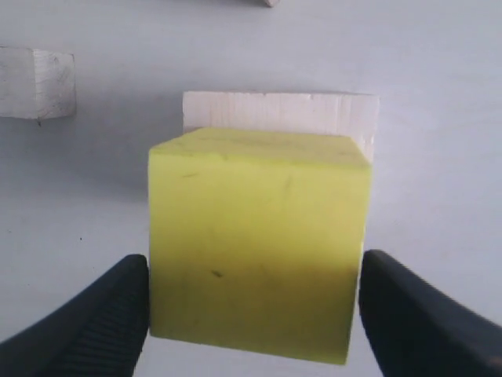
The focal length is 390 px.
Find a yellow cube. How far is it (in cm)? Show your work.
Location: (259, 212)
Opposite edges: (150, 237), (361, 251)
Size in the image = sqrt((361 - 150)**2 + (251 - 237)**2) = 211 px
Actual size ~ 5.6 cm
Depth = focal length * actual size / size in the image = 390 * 5.6 / 211 = 10.4 cm
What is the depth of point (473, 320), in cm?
7.9
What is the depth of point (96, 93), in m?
0.255
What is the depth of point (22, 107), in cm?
22.3
